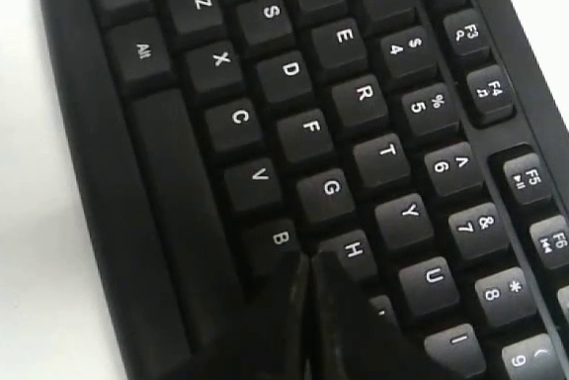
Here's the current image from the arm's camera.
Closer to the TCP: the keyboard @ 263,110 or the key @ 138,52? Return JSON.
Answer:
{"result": "keyboard"}
